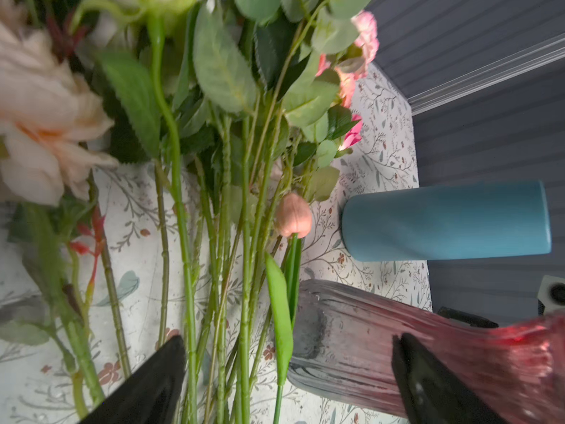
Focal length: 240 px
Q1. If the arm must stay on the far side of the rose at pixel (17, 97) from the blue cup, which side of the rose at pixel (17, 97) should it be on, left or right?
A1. Left

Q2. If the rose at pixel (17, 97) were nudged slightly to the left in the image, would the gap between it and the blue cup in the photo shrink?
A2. No

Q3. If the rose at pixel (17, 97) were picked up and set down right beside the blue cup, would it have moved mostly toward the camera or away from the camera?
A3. Away from the camera

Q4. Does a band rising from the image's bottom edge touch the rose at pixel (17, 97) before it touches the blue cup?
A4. No

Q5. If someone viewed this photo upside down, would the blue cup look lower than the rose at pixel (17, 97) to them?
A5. No

